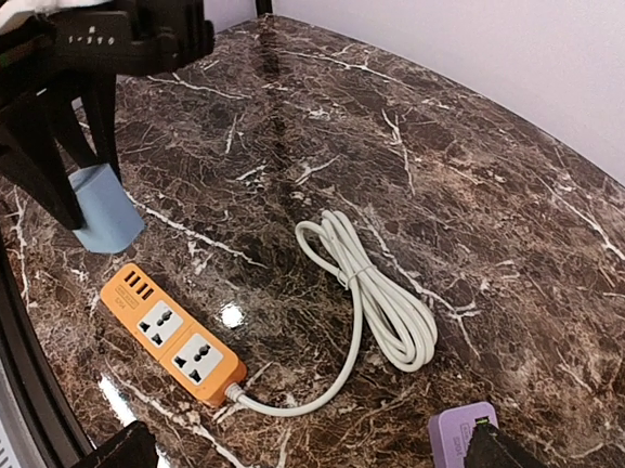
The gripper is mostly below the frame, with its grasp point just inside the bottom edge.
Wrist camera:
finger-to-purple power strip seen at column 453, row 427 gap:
202 mm.
